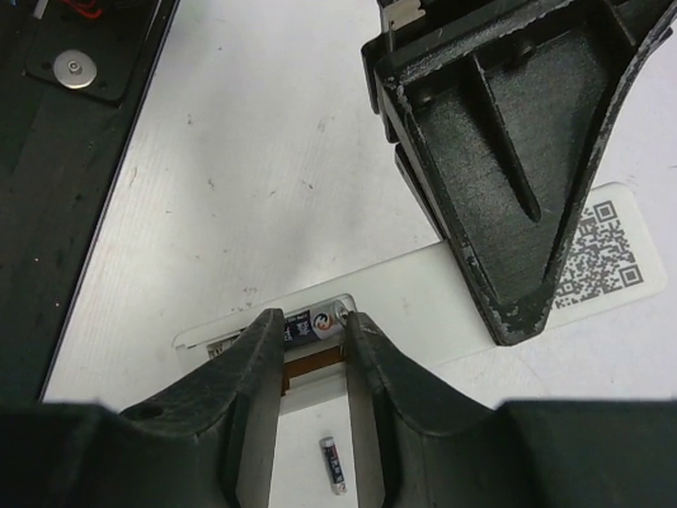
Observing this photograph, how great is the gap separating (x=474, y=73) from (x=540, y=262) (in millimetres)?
58

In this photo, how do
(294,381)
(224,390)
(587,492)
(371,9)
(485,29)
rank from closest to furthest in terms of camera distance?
(587,492)
(224,390)
(485,29)
(294,381)
(371,9)

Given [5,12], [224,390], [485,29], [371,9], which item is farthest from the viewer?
[371,9]

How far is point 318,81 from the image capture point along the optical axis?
0.425 meters

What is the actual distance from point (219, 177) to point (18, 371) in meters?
0.197

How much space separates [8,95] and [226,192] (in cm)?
16.9

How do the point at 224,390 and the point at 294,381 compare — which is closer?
the point at 224,390

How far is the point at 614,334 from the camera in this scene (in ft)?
1.562

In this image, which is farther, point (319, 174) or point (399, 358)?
point (319, 174)

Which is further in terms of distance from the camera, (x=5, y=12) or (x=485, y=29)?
(x=5, y=12)

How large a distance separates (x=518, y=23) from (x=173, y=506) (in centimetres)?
14.1

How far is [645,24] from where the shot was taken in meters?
0.143

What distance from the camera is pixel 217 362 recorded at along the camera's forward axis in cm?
10.0

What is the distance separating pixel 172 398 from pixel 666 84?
2.040 ft

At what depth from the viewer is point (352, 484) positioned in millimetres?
387

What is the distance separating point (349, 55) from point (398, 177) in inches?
4.50

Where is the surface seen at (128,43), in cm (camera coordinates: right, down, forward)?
(-16.0, -16.0, 37.6)

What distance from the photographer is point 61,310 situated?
0.344 m

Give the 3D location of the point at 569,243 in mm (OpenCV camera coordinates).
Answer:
(67, -3, 147)

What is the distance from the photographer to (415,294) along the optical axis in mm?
161

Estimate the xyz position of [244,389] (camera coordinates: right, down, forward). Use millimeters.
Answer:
(-16, 24, 87)

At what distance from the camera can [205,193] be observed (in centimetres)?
38.5

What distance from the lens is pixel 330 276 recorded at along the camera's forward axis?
1.328 feet
